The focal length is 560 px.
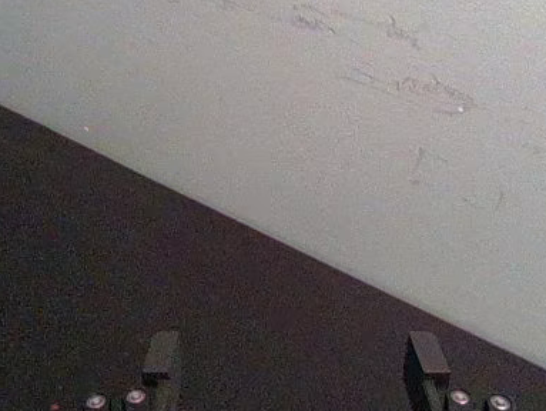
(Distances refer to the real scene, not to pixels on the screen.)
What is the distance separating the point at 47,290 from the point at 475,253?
0.298 m

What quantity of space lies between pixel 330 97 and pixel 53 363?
24.8 cm

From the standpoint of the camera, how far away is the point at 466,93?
376 millimetres

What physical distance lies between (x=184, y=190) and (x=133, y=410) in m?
0.342

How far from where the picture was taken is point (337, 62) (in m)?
0.390

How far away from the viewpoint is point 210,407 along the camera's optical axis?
0.992 feet

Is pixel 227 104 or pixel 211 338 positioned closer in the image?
pixel 211 338

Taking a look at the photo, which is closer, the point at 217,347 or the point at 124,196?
the point at 217,347

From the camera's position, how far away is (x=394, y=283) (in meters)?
0.452

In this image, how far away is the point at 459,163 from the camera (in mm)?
398

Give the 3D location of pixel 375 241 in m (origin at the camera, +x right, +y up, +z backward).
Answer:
(0.080, -0.028, -0.440)

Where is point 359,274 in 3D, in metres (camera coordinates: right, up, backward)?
(0.070, -0.055, -0.456)

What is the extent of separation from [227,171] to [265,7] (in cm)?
13.2

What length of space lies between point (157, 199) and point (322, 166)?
13.0 cm

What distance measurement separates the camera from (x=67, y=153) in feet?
1.450

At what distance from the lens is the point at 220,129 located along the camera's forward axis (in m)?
0.436

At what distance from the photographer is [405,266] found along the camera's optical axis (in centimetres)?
44.3

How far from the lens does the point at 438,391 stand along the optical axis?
147 millimetres

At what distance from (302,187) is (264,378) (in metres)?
0.159

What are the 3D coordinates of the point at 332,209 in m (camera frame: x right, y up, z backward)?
(0.046, -0.002, -0.438)
